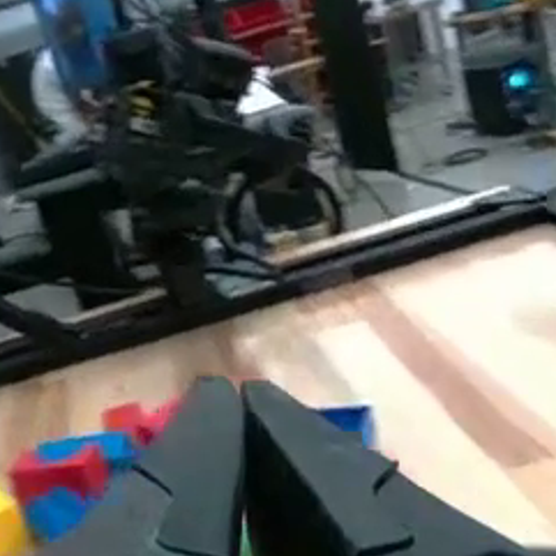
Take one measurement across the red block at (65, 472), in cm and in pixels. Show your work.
True size ≈ 6.5 cm
Endpoints: (12, 478), (107, 469)
Apparent size = sqrt((107 - 12)^2 + (478 - 469)^2) = 95 px
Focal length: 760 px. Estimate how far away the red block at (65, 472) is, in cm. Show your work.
Depth = focal length * true size / apparent size = 760 * 6.5 / 95 = 52.0 cm
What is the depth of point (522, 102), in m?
4.908
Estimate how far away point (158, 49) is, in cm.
63.8
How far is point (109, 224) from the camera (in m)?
1.155
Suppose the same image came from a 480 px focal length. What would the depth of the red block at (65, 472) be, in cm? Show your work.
Depth = focal length * true size / apparent size = 480 * 6.5 / 95 = 32.8 cm
